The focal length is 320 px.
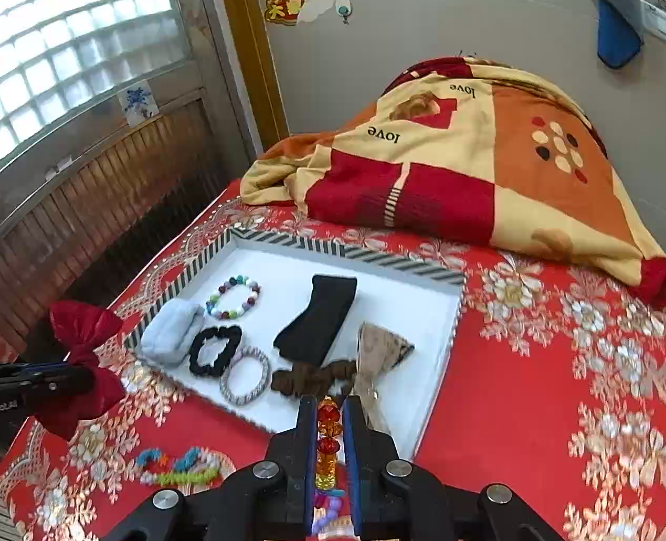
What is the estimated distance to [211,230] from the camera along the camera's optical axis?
53.5cm

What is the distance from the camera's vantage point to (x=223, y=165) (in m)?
0.762

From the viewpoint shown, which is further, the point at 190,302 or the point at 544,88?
the point at 544,88

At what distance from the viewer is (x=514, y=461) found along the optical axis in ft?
0.684

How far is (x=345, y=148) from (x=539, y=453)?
1.638 feet

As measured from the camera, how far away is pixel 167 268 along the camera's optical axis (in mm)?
473

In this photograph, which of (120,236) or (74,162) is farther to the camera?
(120,236)

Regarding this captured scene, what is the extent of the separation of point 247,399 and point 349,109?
74.6 centimetres

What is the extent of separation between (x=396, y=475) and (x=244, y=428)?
24.3 centimetres

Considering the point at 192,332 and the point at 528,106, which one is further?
the point at 528,106

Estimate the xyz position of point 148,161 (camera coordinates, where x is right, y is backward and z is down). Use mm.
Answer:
(-372, -564, -239)

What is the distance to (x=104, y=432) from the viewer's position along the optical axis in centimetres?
26.6

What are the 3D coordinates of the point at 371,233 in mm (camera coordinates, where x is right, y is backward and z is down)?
(55, -459, -53)

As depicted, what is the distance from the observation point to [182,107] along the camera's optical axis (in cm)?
59.8

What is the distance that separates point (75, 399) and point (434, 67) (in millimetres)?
786

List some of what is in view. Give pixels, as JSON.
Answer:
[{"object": "orange bead strand", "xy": [328, 439]}]

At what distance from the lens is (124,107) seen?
46.2 cm

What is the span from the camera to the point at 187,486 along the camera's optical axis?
221 mm
